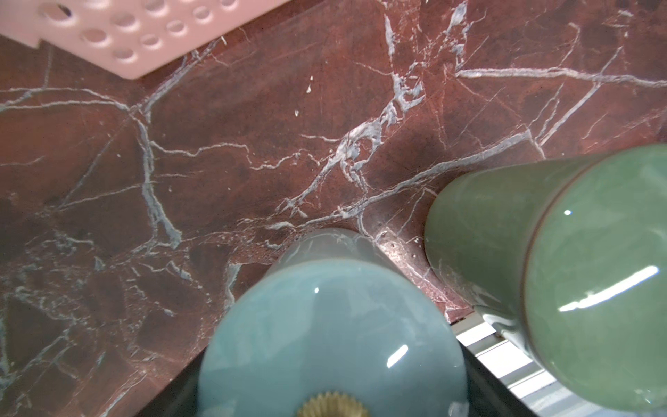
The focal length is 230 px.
the light blue tea canister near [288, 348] left/right from fingers:
Left 12 mm
